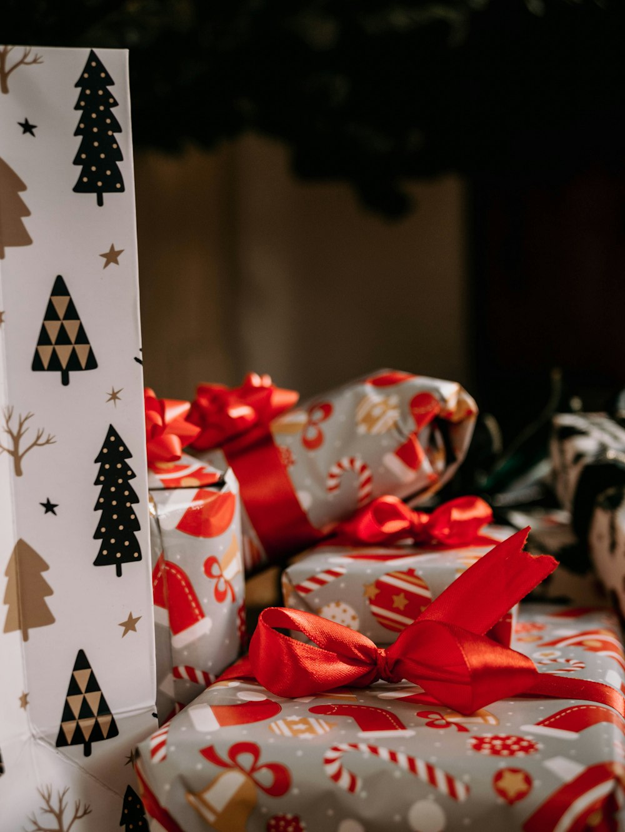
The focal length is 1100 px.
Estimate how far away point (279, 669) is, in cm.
56.1
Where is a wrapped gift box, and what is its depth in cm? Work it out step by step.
Location: (329, 450)
Opposite edges: (204, 460), (474, 423)
Size in the image = sqrt((474 - 204)**2 + (460 - 423)**2) = 273 px
Real size ~ 17.2 cm
Depth = focal length * real size / size in the image = 1100 * 17.2 / 273 = 69.3 cm
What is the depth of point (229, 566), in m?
0.609
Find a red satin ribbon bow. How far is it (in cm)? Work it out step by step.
Location: (417, 524)
Opposite edges: (337, 528), (492, 519)
Size in the image = sqrt((492 - 337)**2 + (528 - 519)**2) = 155 px
Real size ~ 9.4 cm
Depth = focal length * real size / size in the image = 1100 * 9.4 / 155 = 66.7 cm
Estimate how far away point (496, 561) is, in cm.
57.3
